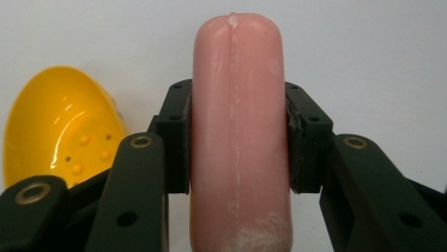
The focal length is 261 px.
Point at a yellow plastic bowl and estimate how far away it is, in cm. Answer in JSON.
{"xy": [58, 128], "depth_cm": 18.6}
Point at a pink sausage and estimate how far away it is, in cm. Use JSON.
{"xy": [238, 131], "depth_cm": 7.6}
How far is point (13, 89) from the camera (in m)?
0.23
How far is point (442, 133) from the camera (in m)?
0.21
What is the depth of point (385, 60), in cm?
23.2
